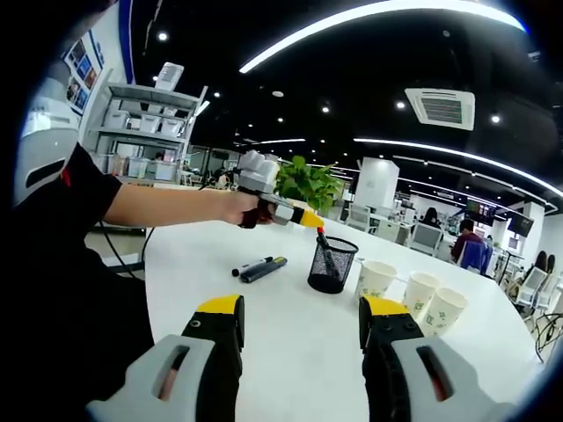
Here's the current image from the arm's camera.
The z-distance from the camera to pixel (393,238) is 2898 millimetres.
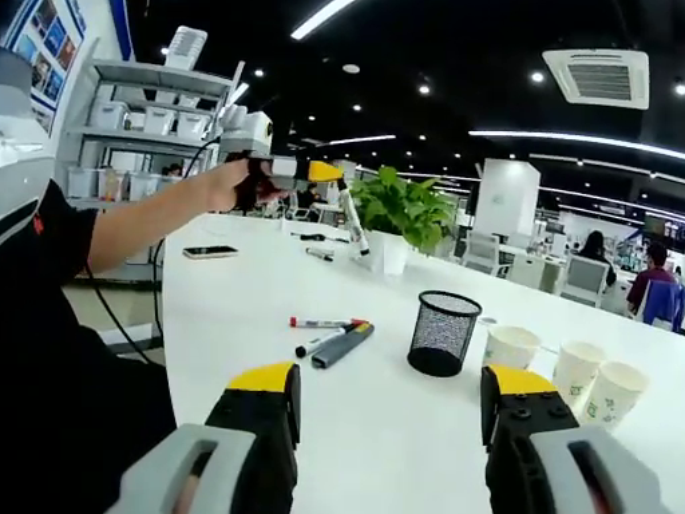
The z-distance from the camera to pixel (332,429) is 233 millimetres.
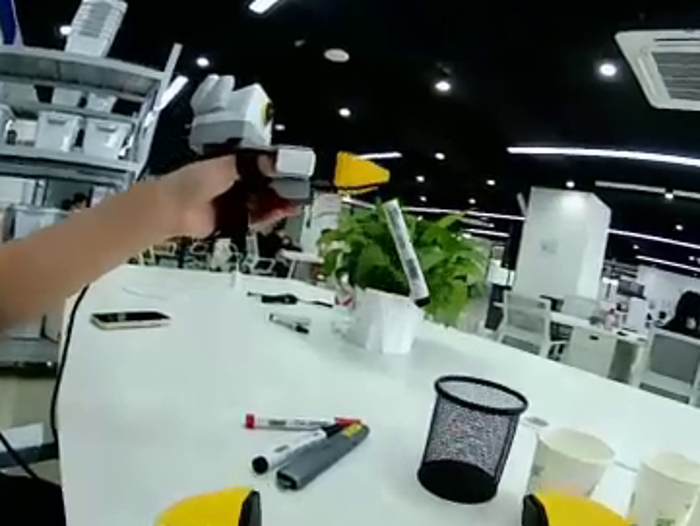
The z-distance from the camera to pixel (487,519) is 285 millimetres.
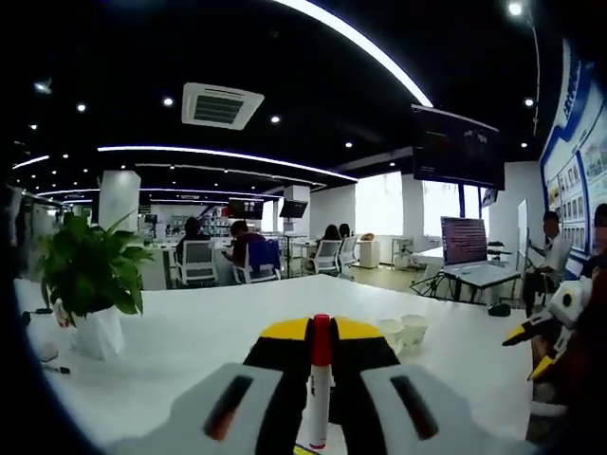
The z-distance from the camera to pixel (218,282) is 2594 millimetres.
